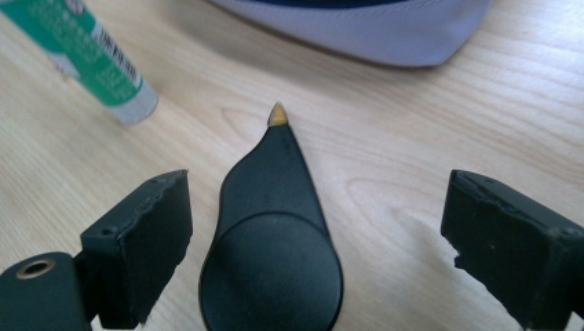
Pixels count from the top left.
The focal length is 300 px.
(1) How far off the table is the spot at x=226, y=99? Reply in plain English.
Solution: Its height is 0.000 metres.
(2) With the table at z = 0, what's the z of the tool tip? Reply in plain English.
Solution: The drop is 0.017 metres.
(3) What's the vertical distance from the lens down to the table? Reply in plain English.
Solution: It's 0.119 metres up.
